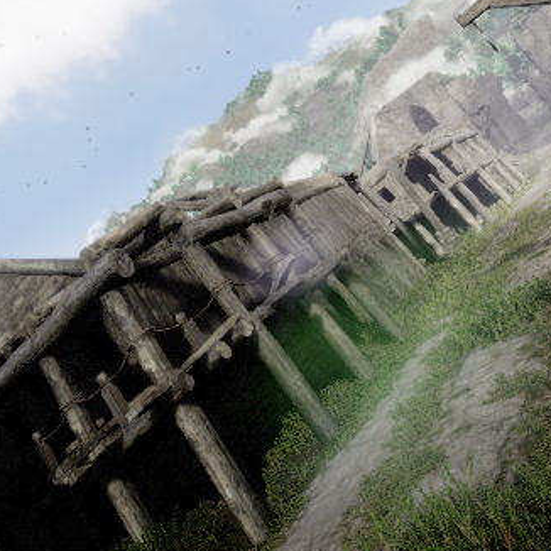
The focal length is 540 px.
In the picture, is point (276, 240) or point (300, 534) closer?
point (300, 534)

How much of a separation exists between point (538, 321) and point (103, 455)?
7.25m

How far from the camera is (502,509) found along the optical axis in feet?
15.3

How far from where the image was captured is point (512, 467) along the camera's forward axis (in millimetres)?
5496

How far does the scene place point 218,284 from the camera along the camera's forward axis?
10.6m

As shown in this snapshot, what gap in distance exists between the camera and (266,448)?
12108 mm

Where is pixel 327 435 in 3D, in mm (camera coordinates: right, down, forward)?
(858, 2728, 10211)

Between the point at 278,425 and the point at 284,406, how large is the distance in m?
0.59

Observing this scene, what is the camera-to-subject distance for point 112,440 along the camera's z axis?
9047 mm

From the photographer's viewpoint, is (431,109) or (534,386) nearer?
(534,386)

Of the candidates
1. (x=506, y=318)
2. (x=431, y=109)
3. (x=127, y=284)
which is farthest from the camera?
(x=431, y=109)

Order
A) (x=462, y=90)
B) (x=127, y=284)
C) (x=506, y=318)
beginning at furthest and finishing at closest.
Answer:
(x=462, y=90) → (x=127, y=284) → (x=506, y=318)

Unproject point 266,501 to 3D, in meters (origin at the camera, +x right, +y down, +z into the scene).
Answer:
(-0.21, 3.70, 9.79)

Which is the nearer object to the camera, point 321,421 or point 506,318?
point 506,318

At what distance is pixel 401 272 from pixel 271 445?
37.5 ft

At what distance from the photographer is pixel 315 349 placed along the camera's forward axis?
15382mm

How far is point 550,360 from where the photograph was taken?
6.97 meters

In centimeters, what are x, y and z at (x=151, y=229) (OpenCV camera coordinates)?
(-265, -103, 1121)

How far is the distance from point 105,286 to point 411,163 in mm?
26865

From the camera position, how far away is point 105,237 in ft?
31.6

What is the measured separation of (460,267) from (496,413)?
12038 mm

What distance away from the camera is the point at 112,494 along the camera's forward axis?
32.2 ft

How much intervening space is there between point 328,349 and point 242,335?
609 centimetres
